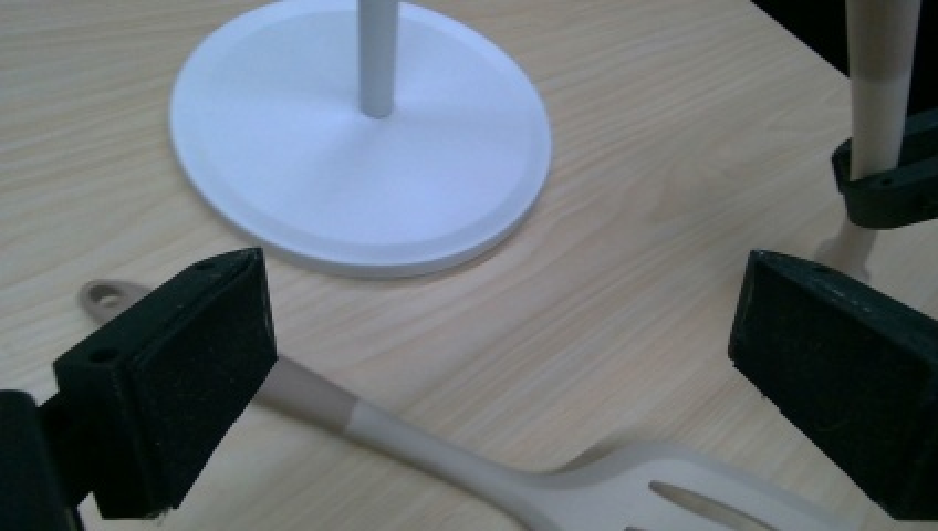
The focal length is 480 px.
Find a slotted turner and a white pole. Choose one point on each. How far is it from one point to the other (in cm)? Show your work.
Slotted turner: pixel (653, 487), depth ≈ 18.4 cm
White pole: pixel (381, 54), depth ≈ 23.7 cm
Offset in the image plane ≈ 22.3 cm
Depth offset = 23.7 - 18.4 = 5.3 cm
Distance = √(offset in the image plane² + depth offset²) = √(22.3² + 5.3²) = 22.9 cm
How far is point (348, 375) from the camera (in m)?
0.20
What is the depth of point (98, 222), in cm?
21.6
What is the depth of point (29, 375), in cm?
18.0
